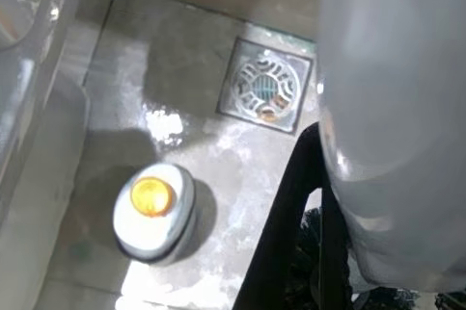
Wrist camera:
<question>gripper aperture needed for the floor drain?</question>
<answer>9.6 centimetres.</answer>
